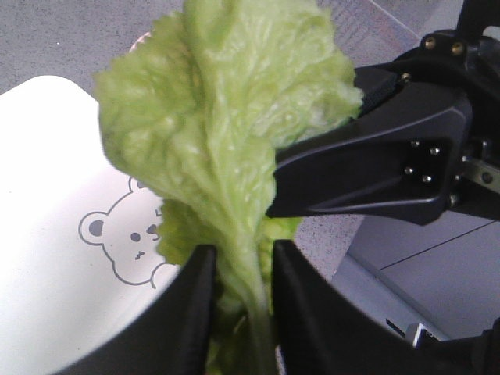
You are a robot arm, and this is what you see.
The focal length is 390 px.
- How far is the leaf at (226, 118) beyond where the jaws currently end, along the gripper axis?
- The approach depth from the fingertips to the leaf at (226, 118) is about 13 mm.
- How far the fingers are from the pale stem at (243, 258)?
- The Euclidean distance from the gripper fingertips to the pale stem at (243, 258) is 11 mm.
